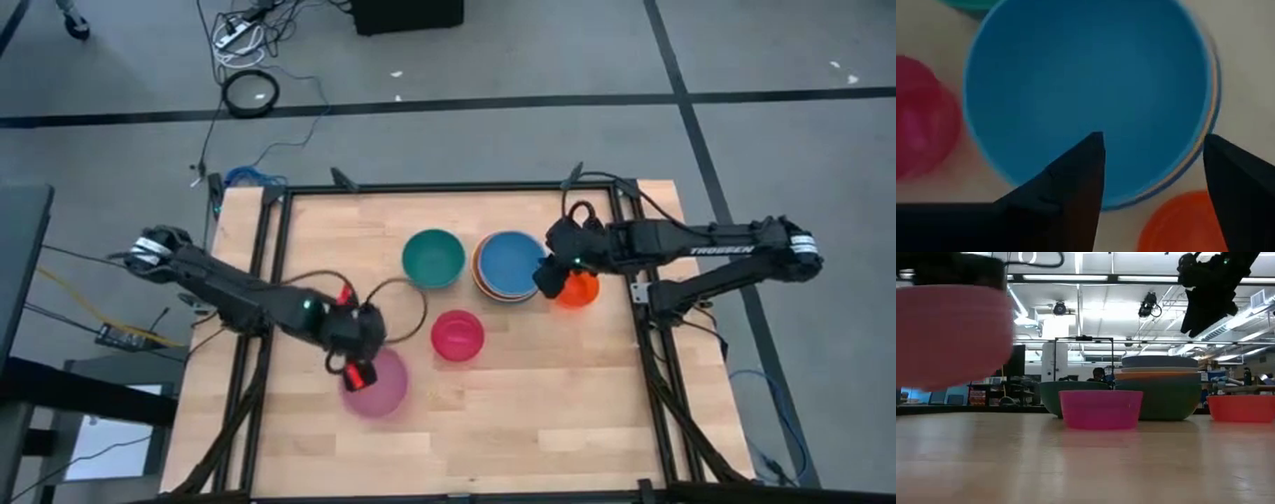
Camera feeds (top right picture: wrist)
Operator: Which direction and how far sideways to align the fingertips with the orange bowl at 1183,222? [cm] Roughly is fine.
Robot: right: 4 cm
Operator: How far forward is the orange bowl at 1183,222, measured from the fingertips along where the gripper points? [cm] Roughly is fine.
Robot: ~11 cm
